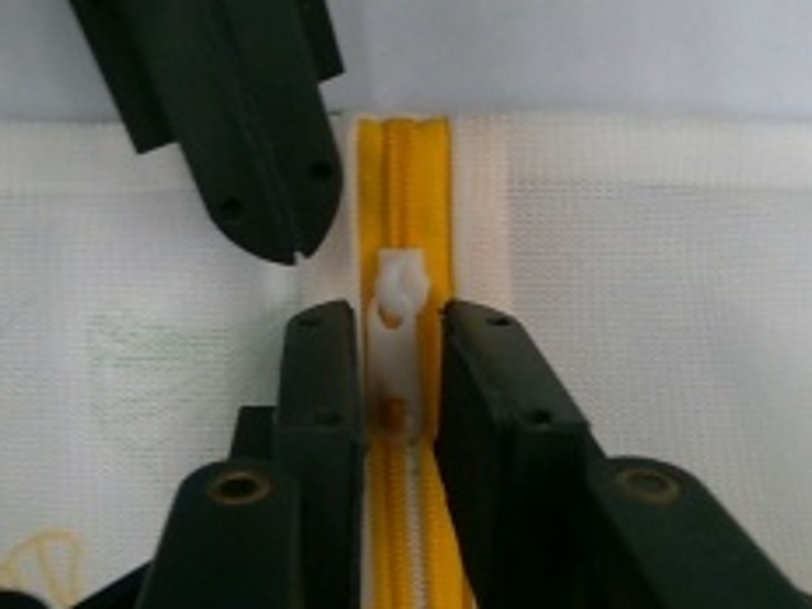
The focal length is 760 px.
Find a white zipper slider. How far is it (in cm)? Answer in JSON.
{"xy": [400, 285], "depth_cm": 9.9}
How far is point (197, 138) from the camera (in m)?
0.084
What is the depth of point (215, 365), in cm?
11.2
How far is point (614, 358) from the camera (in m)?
0.116
